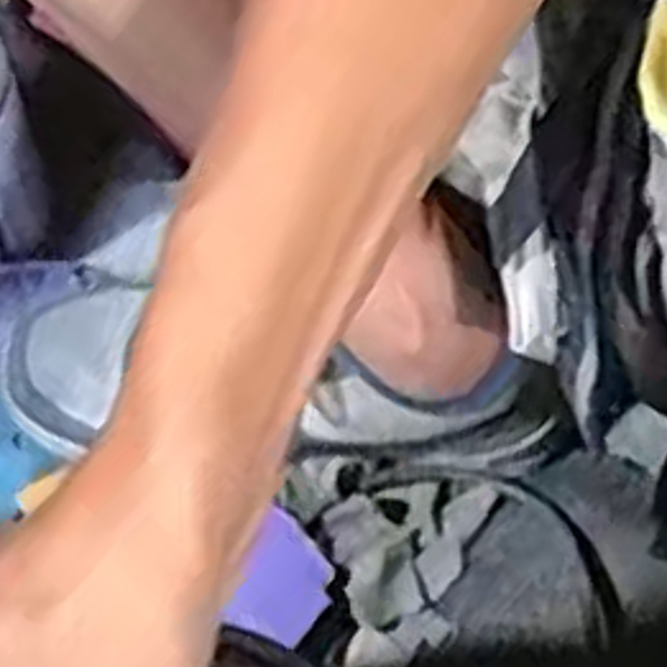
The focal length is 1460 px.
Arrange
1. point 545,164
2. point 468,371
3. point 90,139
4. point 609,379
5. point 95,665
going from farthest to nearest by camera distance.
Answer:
point 90,139 → point 468,371 → point 609,379 → point 545,164 → point 95,665

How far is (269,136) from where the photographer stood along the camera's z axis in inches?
13.62

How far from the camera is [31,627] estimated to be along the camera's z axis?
1.076ft

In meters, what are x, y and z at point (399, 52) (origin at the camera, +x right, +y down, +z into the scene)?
(0.016, -0.068, 0.349)

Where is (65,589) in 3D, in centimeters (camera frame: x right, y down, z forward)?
(-6.0, 5.7, 32.8)

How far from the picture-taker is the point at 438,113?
36.3 cm

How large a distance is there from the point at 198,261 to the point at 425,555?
362 mm

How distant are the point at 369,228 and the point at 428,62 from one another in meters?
0.043

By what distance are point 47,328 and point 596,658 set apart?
29.3cm

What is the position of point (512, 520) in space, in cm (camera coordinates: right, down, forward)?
(8.3, 8.6, 67.5)

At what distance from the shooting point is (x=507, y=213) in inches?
20.45

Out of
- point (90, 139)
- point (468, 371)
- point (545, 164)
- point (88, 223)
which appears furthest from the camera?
point (90, 139)

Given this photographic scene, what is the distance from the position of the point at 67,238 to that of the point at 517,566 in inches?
11.37

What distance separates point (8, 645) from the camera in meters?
0.329

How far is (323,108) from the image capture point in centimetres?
34.6

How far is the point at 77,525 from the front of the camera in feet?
1.097

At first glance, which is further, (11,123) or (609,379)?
(11,123)

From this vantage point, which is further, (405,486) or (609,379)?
(405,486)

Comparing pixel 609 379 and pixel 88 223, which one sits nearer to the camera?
pixel 609 379

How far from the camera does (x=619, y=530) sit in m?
0.664

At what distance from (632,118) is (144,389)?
174 mm

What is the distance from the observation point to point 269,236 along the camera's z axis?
1.128 feet

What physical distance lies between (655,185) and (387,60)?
11.5 cm
